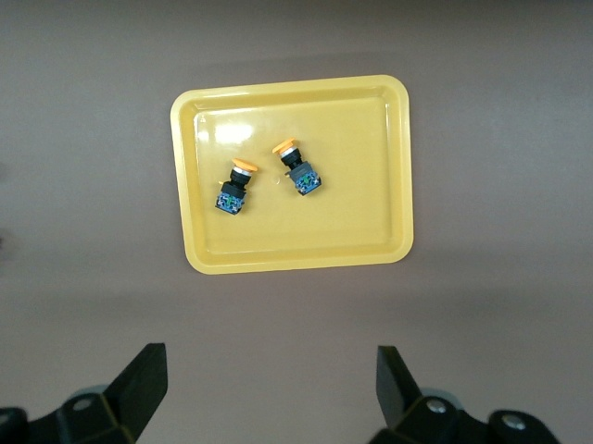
**To point the jaws dead-on at the yellow tray at (348,124), how much should they move horizontally and vertically in the gripper frame in cm? Roughly is fine.**
Right: 9 centimetres, up: 16 centimetres.

**how far in front of the tool tip is the yellow-orange cap at (287,143), along the approach
(Unit: cm) Roughly is fine.**
35 centimetres.

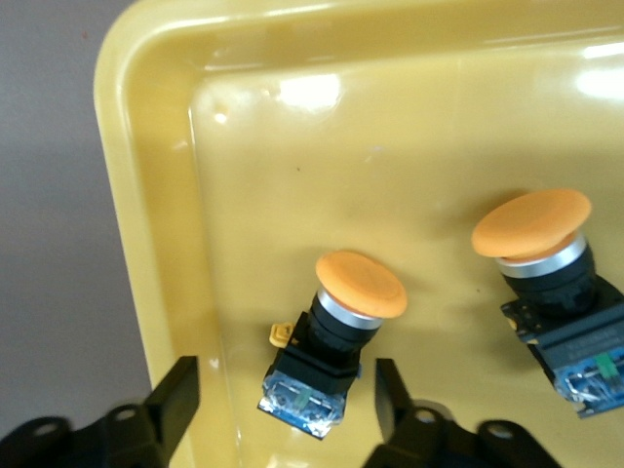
**To point the jaws dead-on at the yellow-orange cap at (358,282), how much should they move horizontally and vertically in the gripper frame in cm? Roughly is fine.**
Right: 3 centimetres, up: 4 centimetres.

**how far in front of the tool tip is the yellow tray at (278,134), along the approach
(Unit: cm) Roughly is fine.**
1 centimetre.

